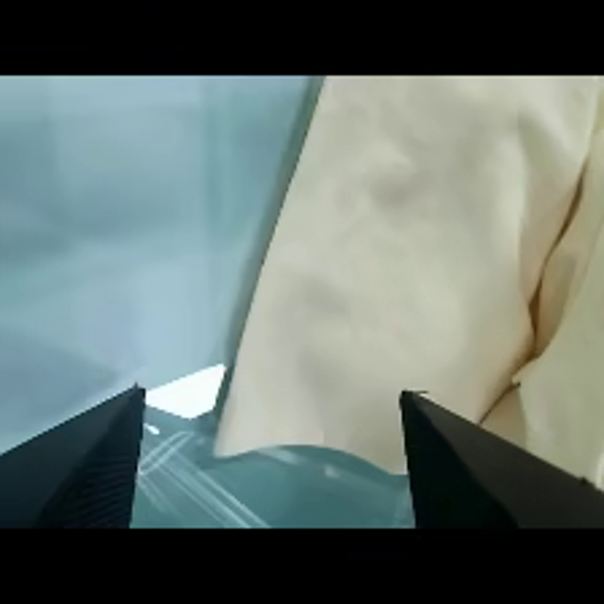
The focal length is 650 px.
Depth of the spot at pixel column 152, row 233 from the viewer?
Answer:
About 16.6 cm.
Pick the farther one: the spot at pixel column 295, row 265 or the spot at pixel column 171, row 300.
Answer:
The spot at pixel column 295, row 265.
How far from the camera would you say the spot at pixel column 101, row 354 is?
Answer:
About 16.7 cm.
